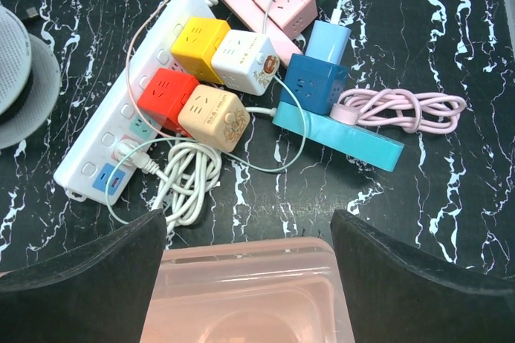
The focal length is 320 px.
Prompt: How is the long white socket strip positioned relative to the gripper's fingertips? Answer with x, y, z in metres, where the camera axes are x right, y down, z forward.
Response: [-0.190, -0.032, 0.226]

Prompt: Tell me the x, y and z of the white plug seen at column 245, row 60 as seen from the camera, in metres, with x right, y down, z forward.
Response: [-0.007, -0.132, 0.369]

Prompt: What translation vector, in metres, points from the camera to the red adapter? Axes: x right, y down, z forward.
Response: [-0.096, -0.106, 0.384]

